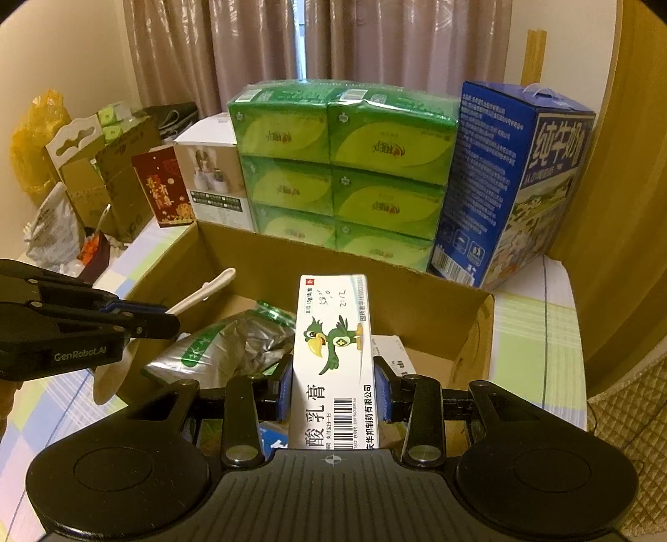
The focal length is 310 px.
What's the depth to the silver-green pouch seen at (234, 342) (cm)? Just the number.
29.1
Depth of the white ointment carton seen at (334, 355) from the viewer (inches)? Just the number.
5.1
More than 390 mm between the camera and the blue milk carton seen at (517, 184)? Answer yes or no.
No.
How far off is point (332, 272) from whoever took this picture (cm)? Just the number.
31.2
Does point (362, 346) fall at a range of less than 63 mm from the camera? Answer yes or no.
No.
